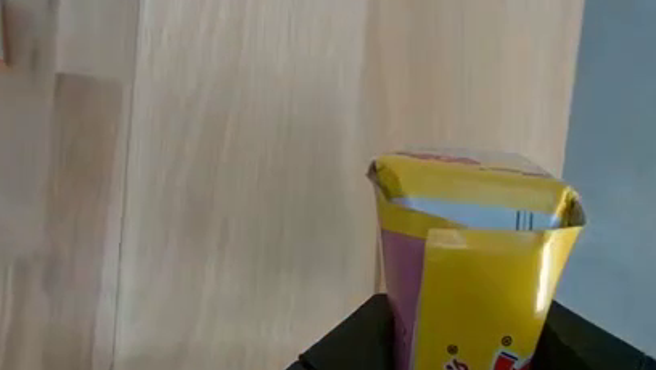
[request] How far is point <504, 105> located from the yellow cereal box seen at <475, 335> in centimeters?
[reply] 18.6 centimeters
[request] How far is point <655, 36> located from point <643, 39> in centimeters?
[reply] 4.1 centimeters
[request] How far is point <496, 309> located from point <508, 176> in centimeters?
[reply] 2.2 centimeters
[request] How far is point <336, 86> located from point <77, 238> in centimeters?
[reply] 22.1 centimeters
